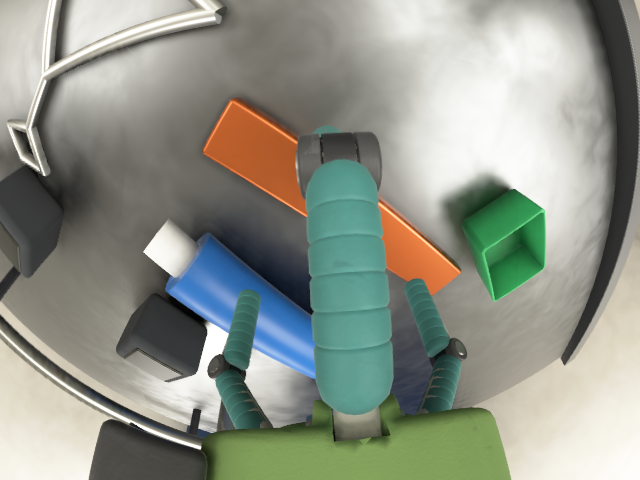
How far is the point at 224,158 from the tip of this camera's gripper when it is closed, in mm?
110

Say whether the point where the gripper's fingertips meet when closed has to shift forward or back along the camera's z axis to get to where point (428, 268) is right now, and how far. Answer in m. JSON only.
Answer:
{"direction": "forward", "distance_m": 0.114}

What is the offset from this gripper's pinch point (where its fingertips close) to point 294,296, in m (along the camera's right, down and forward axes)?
(-0.036, 0.059, 0.157)

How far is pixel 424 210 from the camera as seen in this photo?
0.736ft

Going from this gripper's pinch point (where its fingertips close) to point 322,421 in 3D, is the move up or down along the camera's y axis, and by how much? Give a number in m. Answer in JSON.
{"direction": "down", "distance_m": 0.024}

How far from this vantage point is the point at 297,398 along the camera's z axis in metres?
0.506

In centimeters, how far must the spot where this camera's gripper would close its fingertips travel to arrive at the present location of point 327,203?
9.0

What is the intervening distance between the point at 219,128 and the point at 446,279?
10.40 inches

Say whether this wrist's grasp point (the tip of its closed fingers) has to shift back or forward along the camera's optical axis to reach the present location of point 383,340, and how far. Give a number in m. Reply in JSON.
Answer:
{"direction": "back", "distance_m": 0.094}

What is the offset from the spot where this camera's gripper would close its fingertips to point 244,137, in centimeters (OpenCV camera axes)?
(-5.9, -7.9, 3.3)

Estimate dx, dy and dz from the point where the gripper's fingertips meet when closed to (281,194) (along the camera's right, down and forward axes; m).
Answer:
(-0.036, -0.042, 0.061)

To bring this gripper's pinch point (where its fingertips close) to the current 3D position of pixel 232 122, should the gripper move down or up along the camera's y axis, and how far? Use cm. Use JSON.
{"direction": "up", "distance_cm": 8.9}

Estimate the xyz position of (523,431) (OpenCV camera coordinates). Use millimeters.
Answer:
(1932, 1818, 1338)

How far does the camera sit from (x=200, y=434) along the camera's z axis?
2.251 metres

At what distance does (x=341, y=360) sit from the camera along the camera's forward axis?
0.116 ft

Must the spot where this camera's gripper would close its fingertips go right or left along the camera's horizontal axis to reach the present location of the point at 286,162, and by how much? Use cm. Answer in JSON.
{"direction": "left", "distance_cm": 3.0}

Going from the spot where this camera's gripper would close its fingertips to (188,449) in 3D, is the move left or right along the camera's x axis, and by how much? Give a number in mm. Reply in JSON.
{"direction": "left", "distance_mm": 30}

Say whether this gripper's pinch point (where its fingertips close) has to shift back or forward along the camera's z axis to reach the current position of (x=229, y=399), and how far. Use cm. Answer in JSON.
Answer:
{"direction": "back", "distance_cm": 4.4}
